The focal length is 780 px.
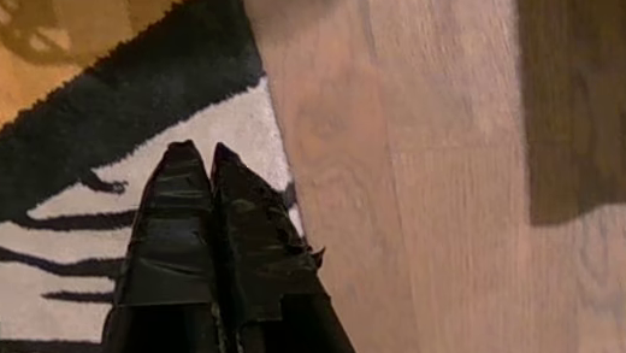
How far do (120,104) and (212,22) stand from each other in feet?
0.38

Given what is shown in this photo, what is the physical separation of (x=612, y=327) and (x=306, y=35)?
34.3 centimetres

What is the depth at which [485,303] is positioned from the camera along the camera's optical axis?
0.70 m

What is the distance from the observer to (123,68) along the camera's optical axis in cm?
65.0

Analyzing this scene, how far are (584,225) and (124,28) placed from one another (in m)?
0.39

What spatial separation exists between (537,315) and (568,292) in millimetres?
33

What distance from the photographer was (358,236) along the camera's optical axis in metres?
0.69

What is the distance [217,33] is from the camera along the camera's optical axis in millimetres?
618

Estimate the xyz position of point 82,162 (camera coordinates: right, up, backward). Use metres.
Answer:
(-0.214, 0.014, -0.705)

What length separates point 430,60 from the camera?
59.9 centimetres

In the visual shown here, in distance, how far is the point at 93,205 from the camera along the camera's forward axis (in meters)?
0.73

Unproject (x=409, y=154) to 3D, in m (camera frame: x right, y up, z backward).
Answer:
(0.071, 0.016, -0.641)

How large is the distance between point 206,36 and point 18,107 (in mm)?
207

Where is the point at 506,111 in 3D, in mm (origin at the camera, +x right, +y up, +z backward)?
(134, 46, -610)

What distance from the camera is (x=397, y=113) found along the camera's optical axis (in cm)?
62.5

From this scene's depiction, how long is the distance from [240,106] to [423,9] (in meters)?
0.16

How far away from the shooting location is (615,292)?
26.45 inches

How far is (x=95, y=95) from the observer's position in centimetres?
66.9
